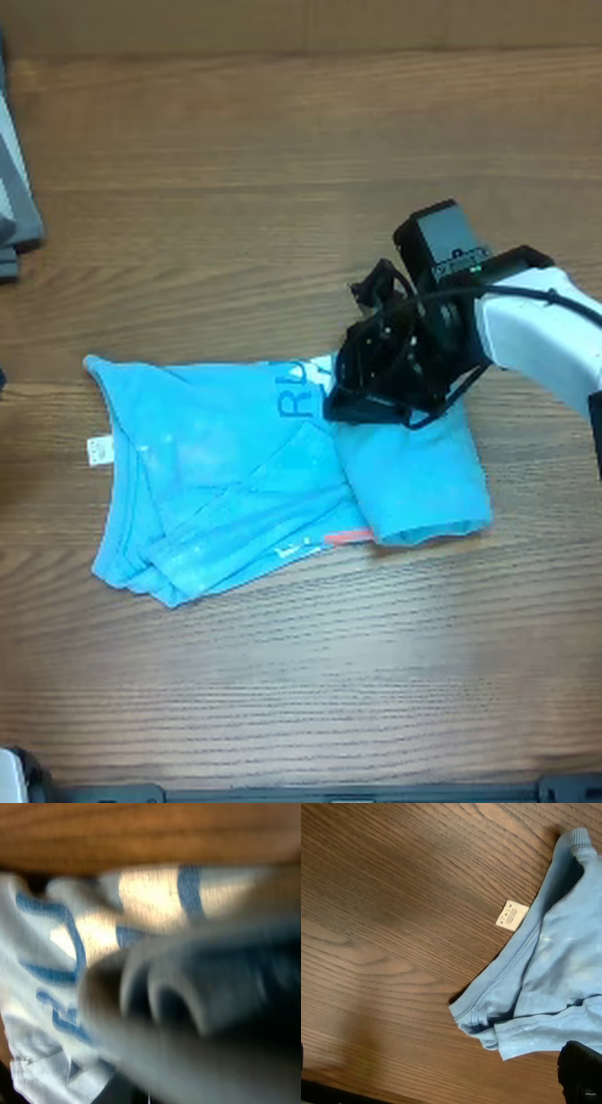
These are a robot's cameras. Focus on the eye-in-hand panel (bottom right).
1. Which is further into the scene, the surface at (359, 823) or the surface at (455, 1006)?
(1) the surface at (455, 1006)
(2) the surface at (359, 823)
1
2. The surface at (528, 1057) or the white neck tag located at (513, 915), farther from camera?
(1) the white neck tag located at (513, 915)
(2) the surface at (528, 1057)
2
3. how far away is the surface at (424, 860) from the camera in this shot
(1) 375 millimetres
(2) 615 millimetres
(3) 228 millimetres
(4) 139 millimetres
3
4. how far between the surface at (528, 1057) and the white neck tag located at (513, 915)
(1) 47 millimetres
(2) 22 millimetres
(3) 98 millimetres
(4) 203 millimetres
4
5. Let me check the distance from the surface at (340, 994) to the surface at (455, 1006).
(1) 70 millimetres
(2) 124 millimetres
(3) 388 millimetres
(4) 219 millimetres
2
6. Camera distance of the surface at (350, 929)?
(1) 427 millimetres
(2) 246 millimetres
2
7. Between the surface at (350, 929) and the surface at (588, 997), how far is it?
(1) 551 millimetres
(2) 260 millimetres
2
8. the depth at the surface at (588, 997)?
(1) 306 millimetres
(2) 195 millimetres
1
